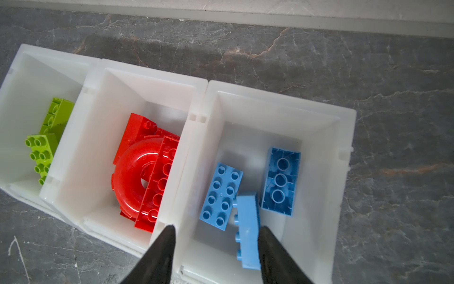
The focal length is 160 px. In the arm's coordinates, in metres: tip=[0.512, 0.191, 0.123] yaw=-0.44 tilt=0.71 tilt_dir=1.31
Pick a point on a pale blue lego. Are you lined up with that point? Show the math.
Pale blue lego: pixel (247, 231)
Spot straight below the gripper: (226, 209)
Error right in the image ≈ 0.022 m
Error up in the image ≈ -0.018 m
Image right, in the arm's axes = (cos(yaw), sin(yaw)) = (cos(-0.44), sin(-0.44)) = (0.905, -0.426)
Image up, in the arm's axes = (-sin(yaw), cos(yaw)) = (0.426, 0.905)
Move = error right * image right + error up * image up = 0.022 * (0.905, -0.426) + (-0.018) * (0.426, 0.905) = (0.012, -0.026) m
Goal = tip + move = (0.512, 0.191) + (0.012, -0.026) = (0.524, 0.165) m
Distance to move = sqrt(0.012^2 + (-0.026)^2) = 0.029 m
Lined up (within 0.02 m)? 0.029 >= 0.02, so no
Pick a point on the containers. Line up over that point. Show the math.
Containers: pixel (344, 137)
Spot straight below the gripper: (226, 209)
Error right in the image ≈ 0.094 m
Error up in the image ≈ 0.056 m
Image right, in the arm's axes = (cos(yaw), sin(yaw)) = (cos(-0.44), sin(-0.44)) = (0.905, -0.426)
Image up, in the arm's axes = (-sin(yaw), cos(yaw)) = (0.426, 0.905)
Move = error right * image right + error up * image up = 0.094 * (0.905, -0.426) + 0.056 * (0.426, 0.905) = (0.109, 0.011) m
Goal = tip + move = (0.512, 0.191) + (0.109, 0.011) = (0.621, 0.202) m
Distance to move = sqrt(0.109^2 + 0.011^2) = 0.110 m
Lined up before moving (within 0.02 m)? 0.110 >= 0.02, so no
